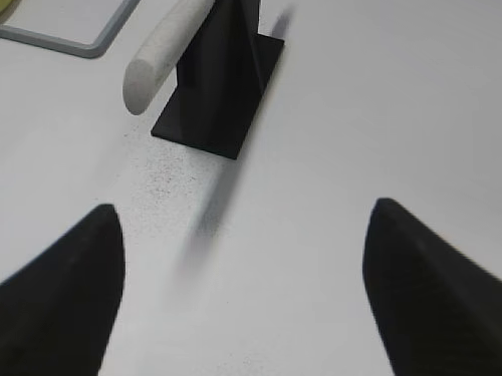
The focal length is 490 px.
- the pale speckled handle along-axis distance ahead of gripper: 7 inches.
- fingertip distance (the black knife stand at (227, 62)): 12 inches.
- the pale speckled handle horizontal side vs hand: Left.
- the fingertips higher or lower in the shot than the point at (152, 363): Higher.
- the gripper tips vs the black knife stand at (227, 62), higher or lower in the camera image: Lower.
